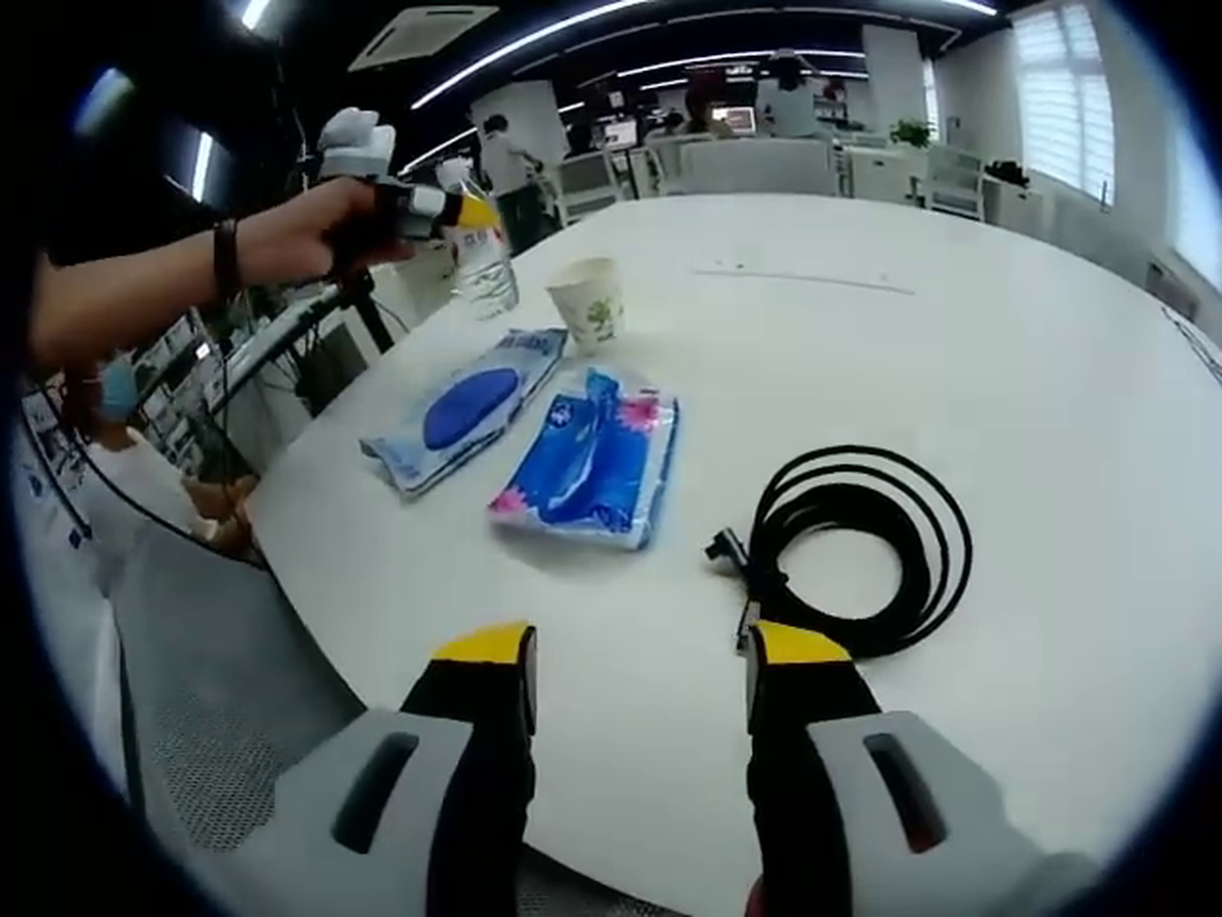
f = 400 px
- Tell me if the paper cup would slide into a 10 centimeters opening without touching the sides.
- yes
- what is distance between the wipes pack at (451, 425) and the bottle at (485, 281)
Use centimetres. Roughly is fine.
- 15 centimeters
